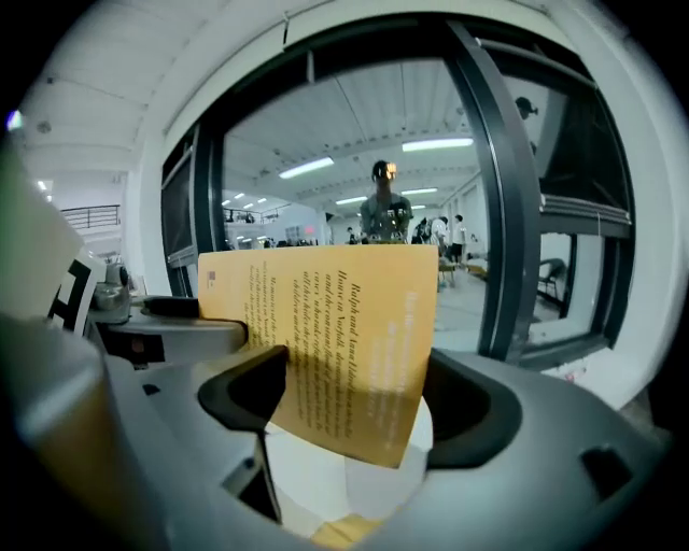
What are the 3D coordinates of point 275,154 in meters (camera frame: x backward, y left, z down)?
(-2.474, 1.408, -2.203)

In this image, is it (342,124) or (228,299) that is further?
(342,124)

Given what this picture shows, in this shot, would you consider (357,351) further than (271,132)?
No

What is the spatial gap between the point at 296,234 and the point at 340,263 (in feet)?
15.95

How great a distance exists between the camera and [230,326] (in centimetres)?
9.6

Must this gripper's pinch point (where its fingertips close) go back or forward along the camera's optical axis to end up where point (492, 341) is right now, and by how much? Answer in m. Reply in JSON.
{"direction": "forward", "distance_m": 0.421}

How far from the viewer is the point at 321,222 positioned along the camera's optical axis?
4480 mm

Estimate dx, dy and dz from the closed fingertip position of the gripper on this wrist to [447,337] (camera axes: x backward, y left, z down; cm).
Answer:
(-74.1, -58.8, 34.0)

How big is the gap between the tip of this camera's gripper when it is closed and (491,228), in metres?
0.76

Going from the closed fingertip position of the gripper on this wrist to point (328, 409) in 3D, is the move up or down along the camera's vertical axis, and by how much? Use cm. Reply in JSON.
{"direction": "down", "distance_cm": 2.8}

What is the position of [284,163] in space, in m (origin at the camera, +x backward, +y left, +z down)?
(-2.867, 1.368, -2.277)

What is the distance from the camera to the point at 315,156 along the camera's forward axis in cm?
283.1

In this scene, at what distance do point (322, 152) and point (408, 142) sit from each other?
1637 mm

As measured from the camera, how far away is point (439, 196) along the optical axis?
172.89 inches

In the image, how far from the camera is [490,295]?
571 mm

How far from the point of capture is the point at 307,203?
14.072 feet

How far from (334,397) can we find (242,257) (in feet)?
0.36

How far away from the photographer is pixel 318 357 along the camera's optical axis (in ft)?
0.27

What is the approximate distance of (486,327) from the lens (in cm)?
59.0

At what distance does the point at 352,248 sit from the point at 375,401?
82 millimetres

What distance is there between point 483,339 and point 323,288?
34.54 inches

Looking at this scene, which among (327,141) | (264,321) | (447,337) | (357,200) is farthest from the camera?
(357,200)

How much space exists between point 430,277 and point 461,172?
17.402 feet

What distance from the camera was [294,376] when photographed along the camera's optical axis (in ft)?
0.28

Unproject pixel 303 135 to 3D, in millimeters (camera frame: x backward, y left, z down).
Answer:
(-2084, 759, -2202)

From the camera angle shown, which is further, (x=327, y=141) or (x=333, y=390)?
(x=327, y=141)

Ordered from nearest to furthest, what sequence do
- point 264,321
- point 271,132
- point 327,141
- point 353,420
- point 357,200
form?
point 353,420 → point 264,321 → point 271,132 → point 327,141 → point 357,200
